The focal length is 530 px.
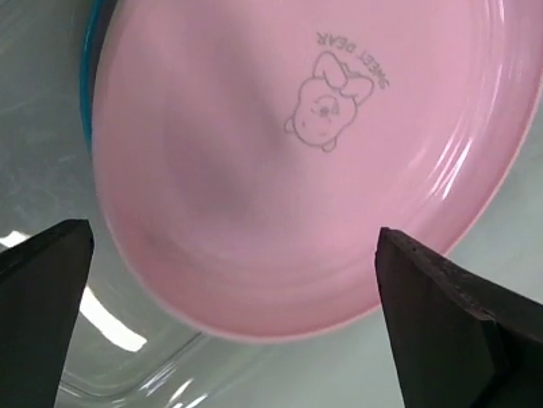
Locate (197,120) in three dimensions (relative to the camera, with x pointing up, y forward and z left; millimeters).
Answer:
(30, 189, 27)

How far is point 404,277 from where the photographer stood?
0.12 metres

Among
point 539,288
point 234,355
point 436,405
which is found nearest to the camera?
point 436,405

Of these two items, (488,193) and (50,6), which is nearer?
(50,6)

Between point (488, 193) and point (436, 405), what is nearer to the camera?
point (436, 405)

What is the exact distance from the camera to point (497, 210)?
0.34 meters

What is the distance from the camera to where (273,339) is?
0.739 ft

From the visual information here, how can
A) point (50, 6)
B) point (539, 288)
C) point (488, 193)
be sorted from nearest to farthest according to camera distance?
point (50, 6) → point (488, 193) → point (539, 288)

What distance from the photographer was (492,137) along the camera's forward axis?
24.7cm

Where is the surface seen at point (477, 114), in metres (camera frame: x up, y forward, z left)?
(0.041, 0.244, -0.094)

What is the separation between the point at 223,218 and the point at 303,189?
0.04m

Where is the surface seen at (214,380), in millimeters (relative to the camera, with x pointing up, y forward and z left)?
(-103, 316, 34)

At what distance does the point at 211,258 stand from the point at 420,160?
0.351 feet

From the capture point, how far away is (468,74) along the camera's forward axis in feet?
0.76

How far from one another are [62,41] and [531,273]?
349 millimetres

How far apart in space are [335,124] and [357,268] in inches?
2.85

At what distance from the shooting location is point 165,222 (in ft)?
0.66

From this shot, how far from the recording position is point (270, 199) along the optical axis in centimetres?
22.3

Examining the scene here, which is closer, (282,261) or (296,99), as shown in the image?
(296,99)

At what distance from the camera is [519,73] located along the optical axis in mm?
232

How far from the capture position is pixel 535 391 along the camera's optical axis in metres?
0.07

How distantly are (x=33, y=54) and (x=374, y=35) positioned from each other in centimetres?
13.1

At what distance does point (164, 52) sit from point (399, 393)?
32.3 centimetres
